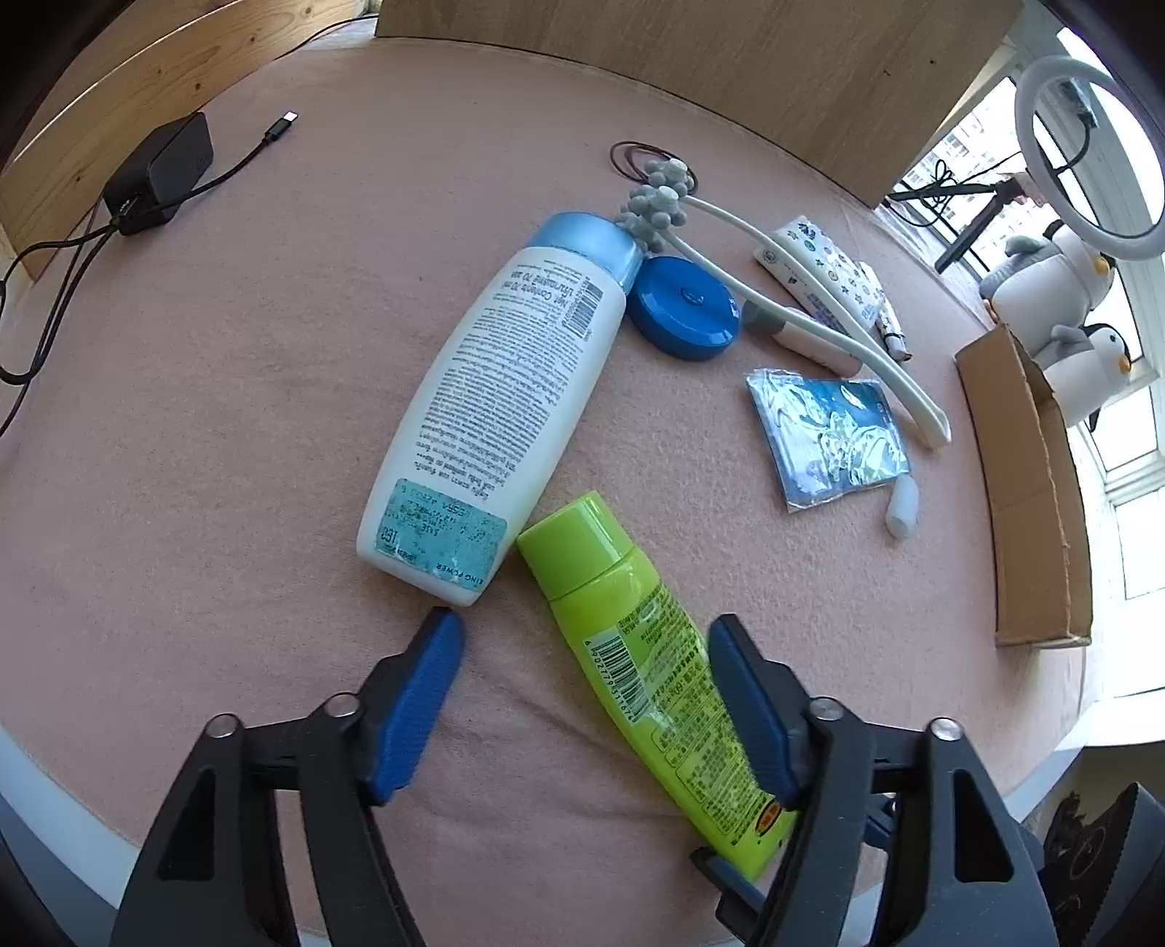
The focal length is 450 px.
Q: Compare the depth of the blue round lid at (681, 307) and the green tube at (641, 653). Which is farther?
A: Seen from the camera, of the blue round lid at (681, 307) and the green tube at (641, 653) the further one is the blue round lid.
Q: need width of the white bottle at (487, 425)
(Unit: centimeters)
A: A gripper closing on the white bottle at (487, 425) needs an opening of about 4.4 centimeters.
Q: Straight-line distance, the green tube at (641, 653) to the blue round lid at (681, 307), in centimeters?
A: The actual distance between the green tube at (641, 653) and the blue round lid at (681, 307) is close to 13.0 centimeters.
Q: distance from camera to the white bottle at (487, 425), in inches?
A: In this image, the depth of the white bottle at (487, 425) is roughly 4.5 inches.
